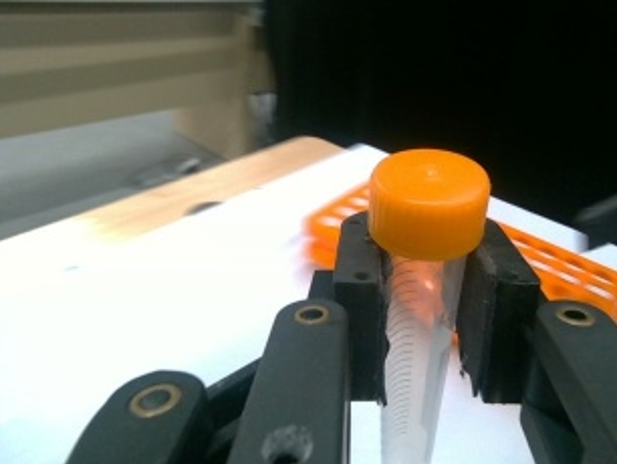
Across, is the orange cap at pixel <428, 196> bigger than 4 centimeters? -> No
